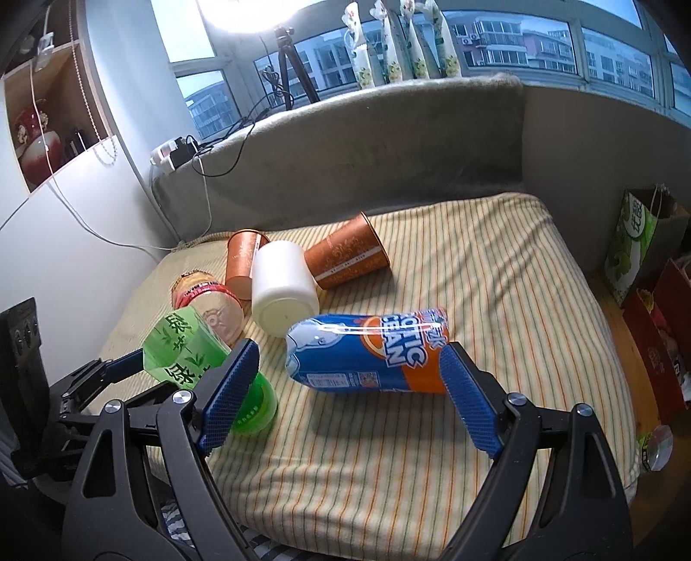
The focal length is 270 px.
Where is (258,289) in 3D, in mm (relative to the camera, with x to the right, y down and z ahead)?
(-89, 16, 252)

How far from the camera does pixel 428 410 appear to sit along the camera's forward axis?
7.06 inches

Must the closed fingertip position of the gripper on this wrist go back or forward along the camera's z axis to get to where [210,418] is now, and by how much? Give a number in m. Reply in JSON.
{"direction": "back", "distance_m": 0.065}

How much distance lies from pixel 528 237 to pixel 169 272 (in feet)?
2.211

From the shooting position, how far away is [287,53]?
0.390 metres

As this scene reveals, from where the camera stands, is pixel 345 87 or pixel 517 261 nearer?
pixel 517 261

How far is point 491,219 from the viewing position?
1.042ft

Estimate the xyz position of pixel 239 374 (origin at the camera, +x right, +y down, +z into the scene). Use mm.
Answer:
(-42, 39, 91)

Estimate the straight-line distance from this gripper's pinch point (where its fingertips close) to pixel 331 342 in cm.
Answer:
5.5

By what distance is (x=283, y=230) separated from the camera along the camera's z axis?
52.9 cm

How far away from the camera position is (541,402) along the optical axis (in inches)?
5.73

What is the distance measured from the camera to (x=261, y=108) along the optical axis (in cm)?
102.7

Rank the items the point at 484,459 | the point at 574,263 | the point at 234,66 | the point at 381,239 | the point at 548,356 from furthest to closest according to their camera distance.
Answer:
the point at 234,66, the point at 381,239, the point at 574,263, the point at 548,356, the point at 484,459

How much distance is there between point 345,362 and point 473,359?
0.368ft

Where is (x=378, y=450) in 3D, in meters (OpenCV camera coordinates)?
(0.023, 0.133, 0.166)

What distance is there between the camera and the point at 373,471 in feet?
0.505

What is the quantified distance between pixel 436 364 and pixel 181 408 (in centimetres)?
14.2

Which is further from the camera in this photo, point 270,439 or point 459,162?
point 459,162

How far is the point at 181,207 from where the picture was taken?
0.556 meters

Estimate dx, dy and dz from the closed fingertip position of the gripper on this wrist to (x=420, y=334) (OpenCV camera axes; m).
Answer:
(0.046, 0.003, 0.035)

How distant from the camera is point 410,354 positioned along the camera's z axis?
16.1 centimetres

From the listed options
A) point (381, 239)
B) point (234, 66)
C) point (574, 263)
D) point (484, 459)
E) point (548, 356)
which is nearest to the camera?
point (484, 459)

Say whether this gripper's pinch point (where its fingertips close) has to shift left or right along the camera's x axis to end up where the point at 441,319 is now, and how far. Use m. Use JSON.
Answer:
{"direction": "right", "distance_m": 0.061}

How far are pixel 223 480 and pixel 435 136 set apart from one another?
518mm

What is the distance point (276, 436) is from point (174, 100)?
0.959 metres

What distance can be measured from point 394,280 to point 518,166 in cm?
31.4

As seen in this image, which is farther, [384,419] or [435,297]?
[435,297]
